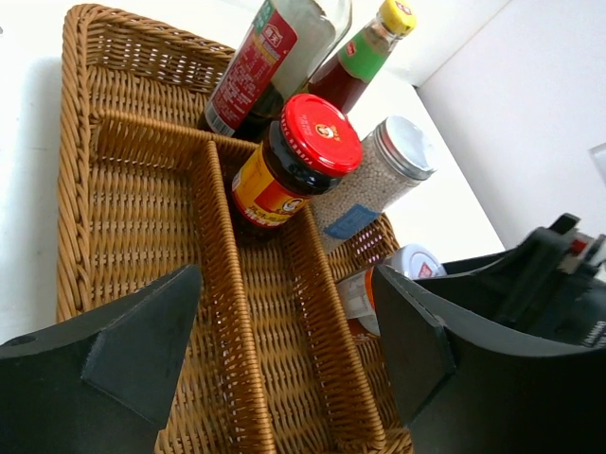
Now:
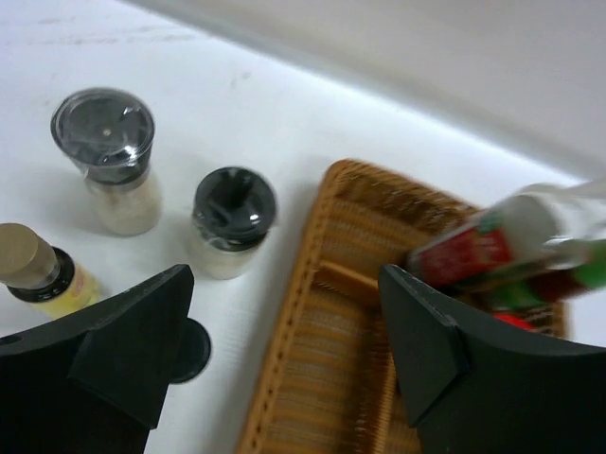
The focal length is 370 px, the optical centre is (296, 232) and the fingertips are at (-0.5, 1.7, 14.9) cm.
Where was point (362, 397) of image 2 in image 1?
[205, 261]
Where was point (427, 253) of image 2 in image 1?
[219, 90]
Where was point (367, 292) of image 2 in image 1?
[171, 147]
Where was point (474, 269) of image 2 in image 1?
[266, 76]
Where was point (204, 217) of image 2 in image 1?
out of view
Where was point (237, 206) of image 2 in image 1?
out of view
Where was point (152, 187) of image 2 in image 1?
out of view
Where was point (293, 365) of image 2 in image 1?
[105, 254]
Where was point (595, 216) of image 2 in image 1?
out of view
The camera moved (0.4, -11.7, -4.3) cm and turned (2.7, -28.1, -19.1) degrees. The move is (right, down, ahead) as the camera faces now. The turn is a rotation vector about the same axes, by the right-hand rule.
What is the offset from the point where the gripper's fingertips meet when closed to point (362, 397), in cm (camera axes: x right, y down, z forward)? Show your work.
Same point in image 1: (205, 261)
Lens distortion: small
Without the rotation = (205, 261) rotated by (-2.7, 28.1, 19.1) degrees = (379, 278)
Disparity in y = 278 - 397 = -119 px
Pixels from centre = 278 - 232 = 46 px
Depth = (focal length * move down - pixels from centre * move ahead) / disparity = (370 * (-11.7) - 46 * (-4.3)) / (-119) = (-4329 - (-197.8)) / (-119) = -4131.2 / (-119) = 34.7 cm
Right of the camera ≈ 6.3 cm
Down from the camera ≈ 15.6 cm
Offset = (right, down, depth) - fingertips = (6.3, 15.6, 34.7) - (-0.5, 1.7, 14.9) = (6.8, 13.9, 19.8) cm
Between the fingers? no
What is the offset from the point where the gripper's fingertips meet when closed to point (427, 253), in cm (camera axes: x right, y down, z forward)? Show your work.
Same point in image 1: (219, 90)
Lens distortion: small
Without the rotation = (219, 90) rotated by (-2.7, 28.1, 19.1) degrees = (452, 116)
Disparity in y = 116 - 253 = -137 px
Pixels from centre = 116 - 232 = -116 px
Depth = (focal length * move down - pixels from centre * move ahead) / disparity = (370 * (-11.7) - (-116) * (-4.3)) / (-137) = (-4329 - 498.8) / (-137) = -4827.8 / (-137) = 35.2 cm
Right of the camera = (x - centre x) * depth / focal length = (427 - 296) * 35.2 / 370 = 12.5 cm
Down from the camera = (y - centre y) * depth / focal length = (253 - 232) * 35.2 / 370 = 2.0 cm
Offset = (right, down, depth) - fingertips = (12.5, 2.0, 35.2) - (-0.5, 1.7, 14.9) = (13.0, 0.3, 20.3) cm
Between the fingers? no
